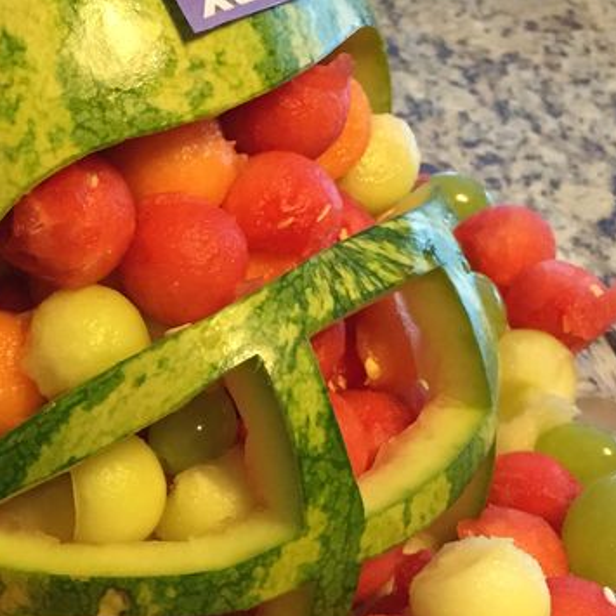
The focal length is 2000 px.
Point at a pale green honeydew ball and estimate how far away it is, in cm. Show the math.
Location: (481, 601)
Edges: (410, 597), (550, 604)
Size in the image = √((550 - 410)² + (604 - 597)²) = 140 px
Real size ≈ 3.3 cm
Distance = focal length × real size / size in the image = 2000 × 3.3 / 140 = 47.1 cm
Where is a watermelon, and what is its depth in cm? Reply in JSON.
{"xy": [37, 103], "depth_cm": 45.2}
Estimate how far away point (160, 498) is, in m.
0.467
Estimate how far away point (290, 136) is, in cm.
48.9
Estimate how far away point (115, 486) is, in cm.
46.2
